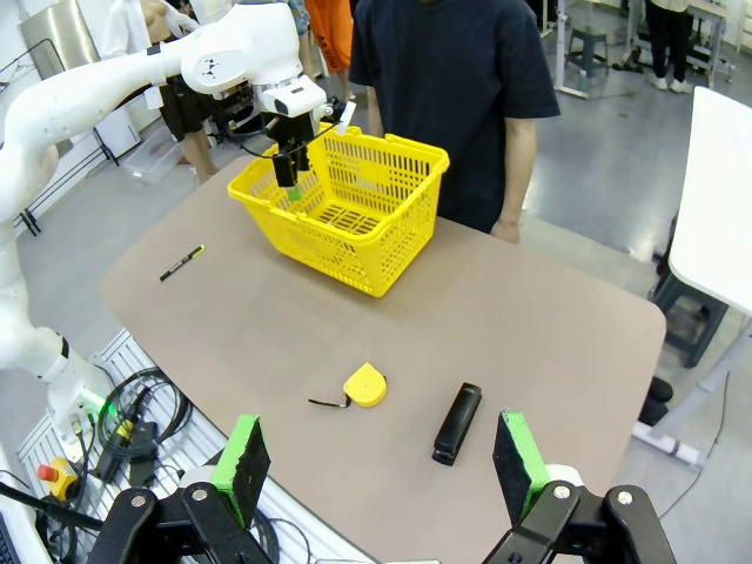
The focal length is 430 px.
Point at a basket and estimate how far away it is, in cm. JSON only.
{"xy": [350, 246], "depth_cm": 64.8}
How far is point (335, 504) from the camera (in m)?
0.552
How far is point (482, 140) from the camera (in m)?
0.877
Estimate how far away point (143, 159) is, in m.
3.138
